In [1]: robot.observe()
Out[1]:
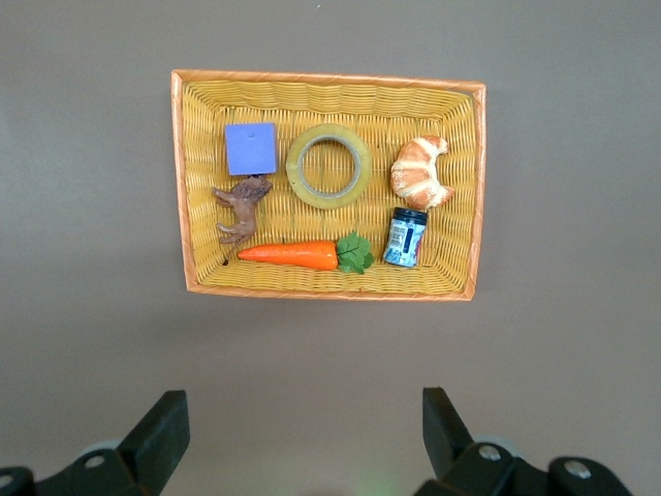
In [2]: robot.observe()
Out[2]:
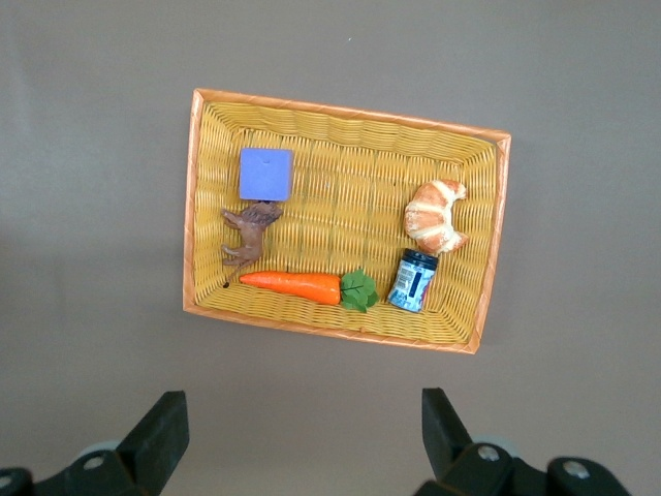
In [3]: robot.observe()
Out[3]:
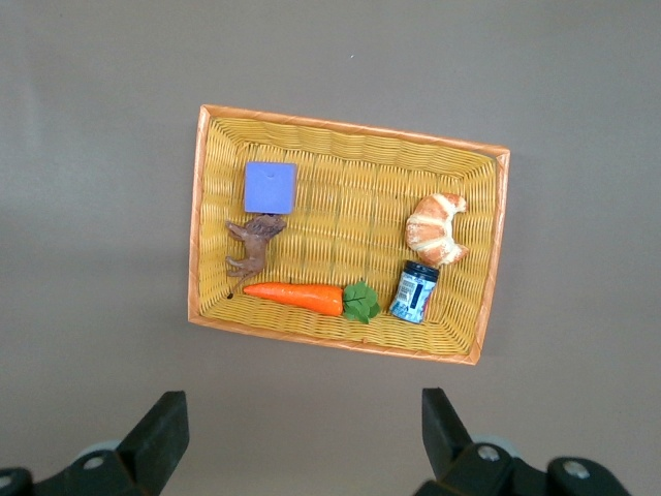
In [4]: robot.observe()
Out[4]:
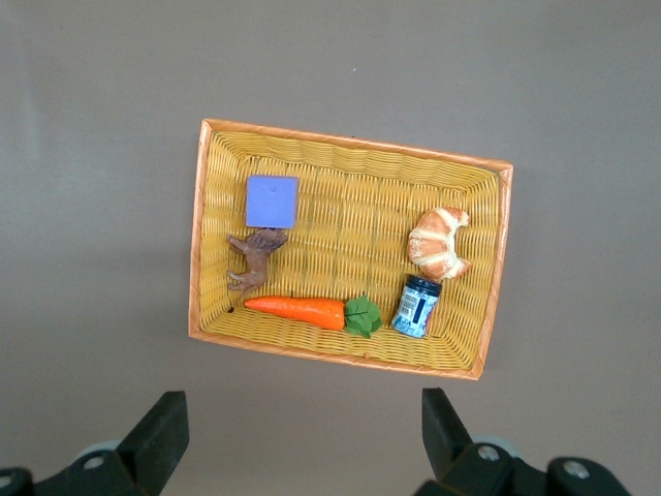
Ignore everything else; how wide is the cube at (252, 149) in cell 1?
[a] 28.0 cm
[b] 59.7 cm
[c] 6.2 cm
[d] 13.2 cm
[c]
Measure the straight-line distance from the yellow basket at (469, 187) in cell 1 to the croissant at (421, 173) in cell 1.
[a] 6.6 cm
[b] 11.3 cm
[a]
